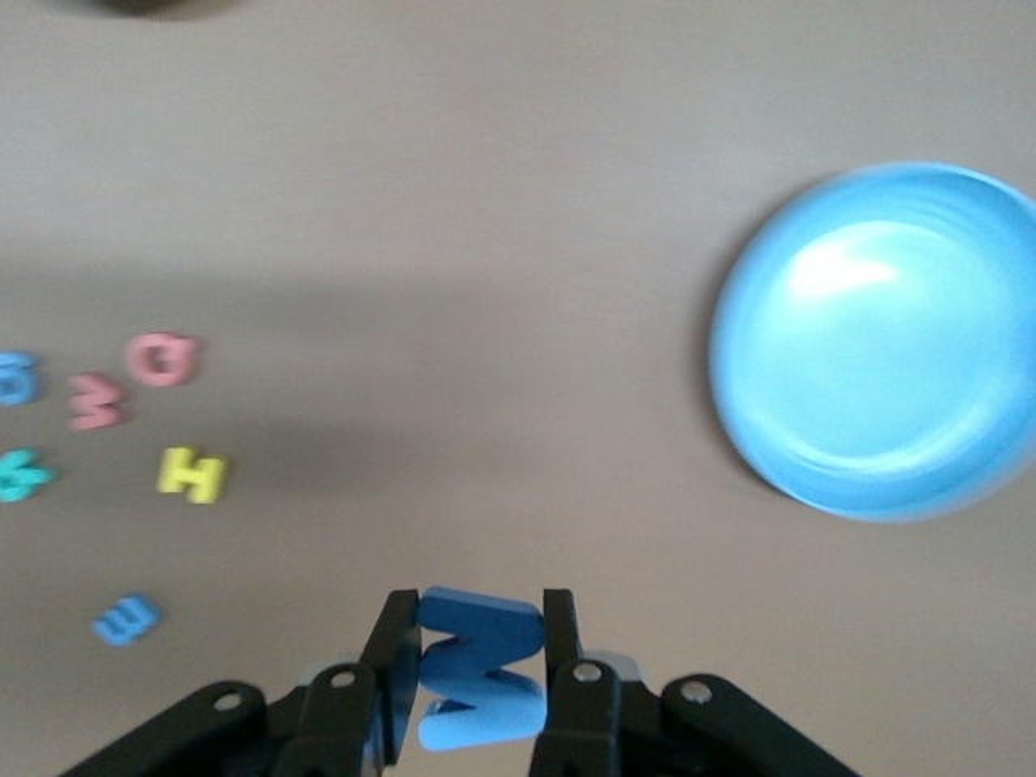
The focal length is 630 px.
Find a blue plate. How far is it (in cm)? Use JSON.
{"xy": [871, 356], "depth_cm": 36.2}
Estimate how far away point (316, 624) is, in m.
0.418
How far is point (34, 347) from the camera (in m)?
0.379
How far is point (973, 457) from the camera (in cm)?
36.6
